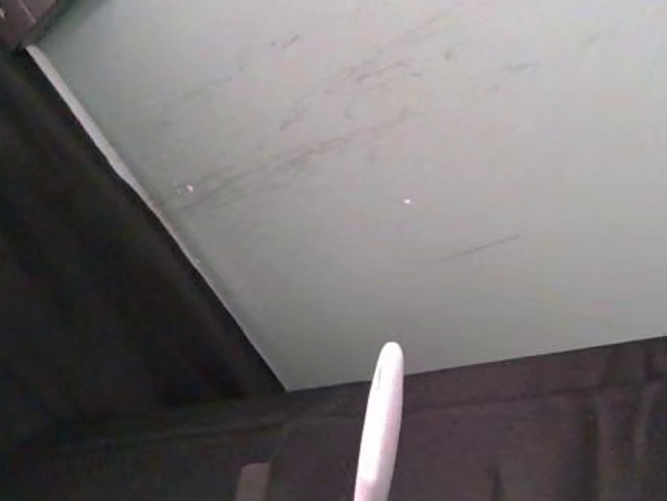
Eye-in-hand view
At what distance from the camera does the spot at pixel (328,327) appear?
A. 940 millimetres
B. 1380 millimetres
A. 940 millimetres
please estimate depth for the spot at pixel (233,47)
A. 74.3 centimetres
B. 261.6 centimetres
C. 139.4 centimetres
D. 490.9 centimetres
A. 74.3 centimetres
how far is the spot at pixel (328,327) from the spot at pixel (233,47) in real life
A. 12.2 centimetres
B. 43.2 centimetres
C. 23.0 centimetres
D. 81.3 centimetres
B. 43.2 centimetres
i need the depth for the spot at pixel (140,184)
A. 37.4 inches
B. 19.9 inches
A. 37.4 inches
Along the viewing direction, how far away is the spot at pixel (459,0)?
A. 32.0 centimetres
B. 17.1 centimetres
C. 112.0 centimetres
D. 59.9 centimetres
D. 59.9 centimetres
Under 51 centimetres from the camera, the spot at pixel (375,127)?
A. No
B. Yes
A. No
